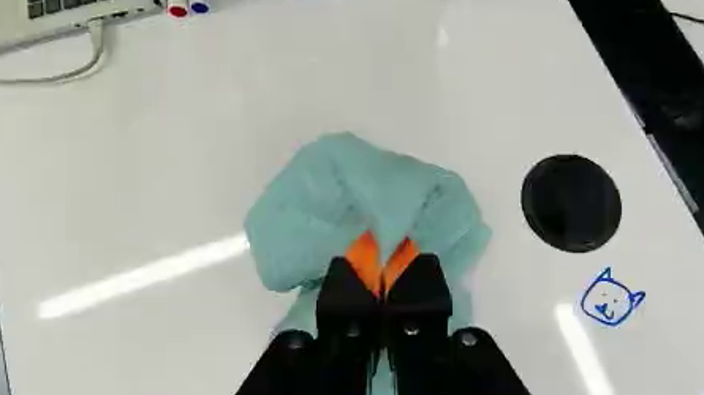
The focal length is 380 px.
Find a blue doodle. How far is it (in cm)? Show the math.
Location: (611, 297)
Edge pixels: (588, 284), (630, 315)
Span in the image = √((630 − 588)² + (315 − 284)²) = 52 px
True span ≈ 4.2 cm
Depth = focal length × true span / span in the image = 380 × 4.2 / 52 = 30.7 cm
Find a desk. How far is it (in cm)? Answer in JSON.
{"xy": [135, 165], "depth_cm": 35.1}
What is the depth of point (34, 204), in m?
0.342
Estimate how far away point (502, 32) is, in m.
0.386
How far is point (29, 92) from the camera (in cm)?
36.9
